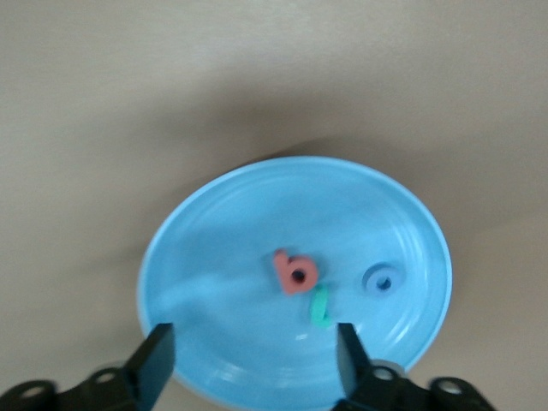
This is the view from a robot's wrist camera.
TCP aim correction toward the blue plate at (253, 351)	left 0.3 inches, down 1.9 inches
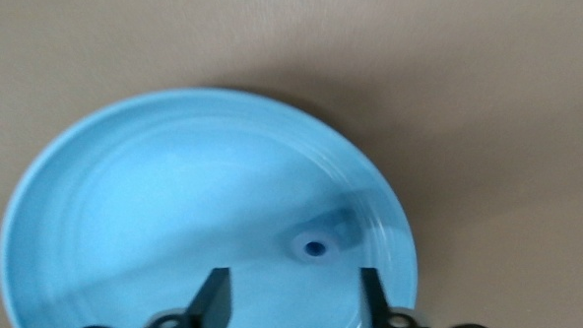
TCP aim correction toward the blue plate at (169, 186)	left 2.5 inches, up 1.5 inches
